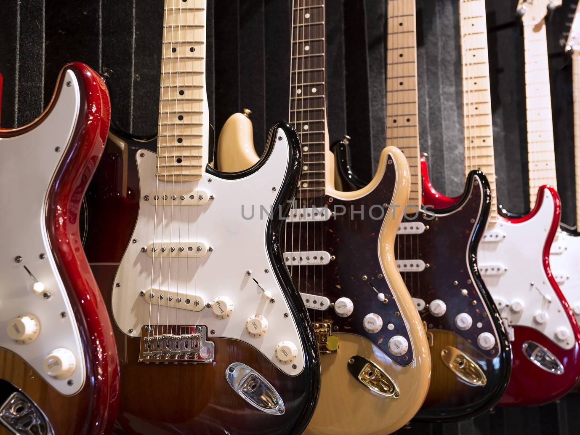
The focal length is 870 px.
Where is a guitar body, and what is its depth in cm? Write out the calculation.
Position in the image: (448, 289)
Edge pixels: (421, 158), (480, 413)
Apparent size = sqrt((480 - 421)**2 + (413 - 158)**2) = 262 px
True size ~ 40.3 cm
Distance = focal length * true size / apparent size = 870 * 40.3 / 262 = 133.8 cm
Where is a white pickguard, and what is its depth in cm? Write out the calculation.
Position in the image: (213, 265)
Edge pixels: (197, 182), (223, 336)
Apparent size = sqrt((223 - 197)**2 + (336 - 182)**2) = 156 px
True size ~ 19.7 cm
Distance = focal length * true size / apparent size = 870 * 19.7 / 156 = 109.9 cm
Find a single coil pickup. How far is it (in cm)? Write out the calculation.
Position in the image: (174, 299)
Edge pixels: (141, 293), (205, 304)
Apparent size = sqrt((205 - 141)**2 + (304 - 293)**2) = 65 px
True size ~ 8.2 cm
Distance = focal length * true size / apparent size = 870 * 8.2 / 65 = 109.8 cm
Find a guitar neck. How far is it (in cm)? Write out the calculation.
Position in the image: (538, 110)
Edge pixels: (535, 24), (535, 204)
Apparent size = 204 - 24 = 180 px
True size ~ 39.0 cm
Distance = focal length * true size / apparent size = 870 * 39.0 / 180 = 188.5 cm
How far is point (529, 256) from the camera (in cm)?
150.3
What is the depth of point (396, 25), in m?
1.631
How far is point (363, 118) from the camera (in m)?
1.768
